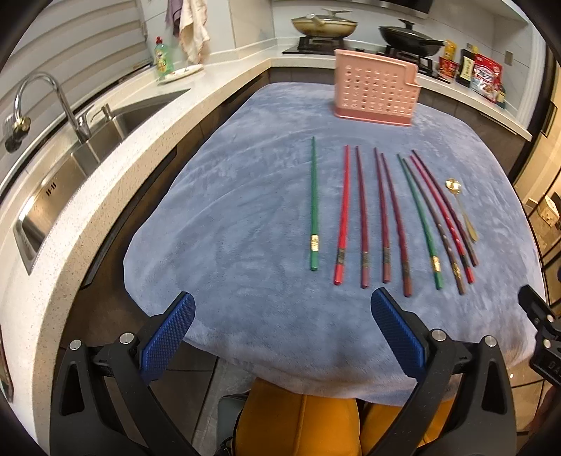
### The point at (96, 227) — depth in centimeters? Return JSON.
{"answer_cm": 21.4}

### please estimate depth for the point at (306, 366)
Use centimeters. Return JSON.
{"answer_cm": 16.7}

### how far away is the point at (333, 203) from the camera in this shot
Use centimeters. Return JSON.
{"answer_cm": 26.6}

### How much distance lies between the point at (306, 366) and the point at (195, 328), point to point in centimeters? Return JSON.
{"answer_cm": 11.4}

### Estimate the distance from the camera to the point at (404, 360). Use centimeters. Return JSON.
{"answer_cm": 6.6}

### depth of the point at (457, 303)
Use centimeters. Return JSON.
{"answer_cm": 17.6}

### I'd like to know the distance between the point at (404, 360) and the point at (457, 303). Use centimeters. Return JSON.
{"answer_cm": 19.0}

